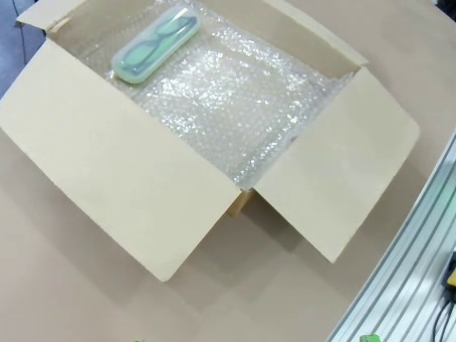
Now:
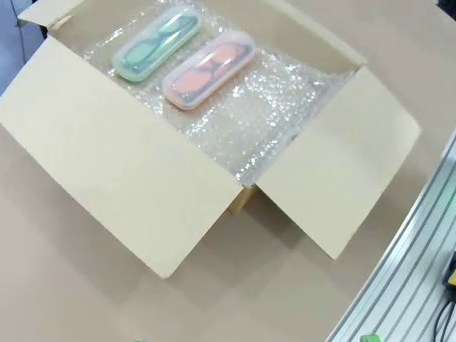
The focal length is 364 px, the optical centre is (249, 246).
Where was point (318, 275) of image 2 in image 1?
[317, 276]
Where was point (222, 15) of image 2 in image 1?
[221, 15]
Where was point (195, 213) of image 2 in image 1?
[194, 215]
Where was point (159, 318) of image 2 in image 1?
[158, 319]
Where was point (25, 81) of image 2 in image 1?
[24, 83]
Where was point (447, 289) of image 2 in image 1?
[446, 289]
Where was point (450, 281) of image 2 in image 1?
[449, 281]
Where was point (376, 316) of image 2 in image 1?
[375, 316]
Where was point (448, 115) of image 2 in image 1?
[447, 115]
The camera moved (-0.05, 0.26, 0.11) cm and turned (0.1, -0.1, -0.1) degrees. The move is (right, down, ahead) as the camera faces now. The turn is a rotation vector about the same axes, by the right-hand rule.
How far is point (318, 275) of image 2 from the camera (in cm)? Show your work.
Match in image 1: (317, 276)
Lens distortion: small
With the camera's turn undone = (317, 276) rotated by (-0.1, 0.1, 0.1) degrees = (318, 277)
Shift in y = 277 − 275 = 2 px, too small to triangulate
Depth ≈ 47.9 cm
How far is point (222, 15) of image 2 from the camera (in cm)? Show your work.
Match in image 1: (221, 15)
Lens distortion: too large to triangulate
Depth ≈ 51.4 cm
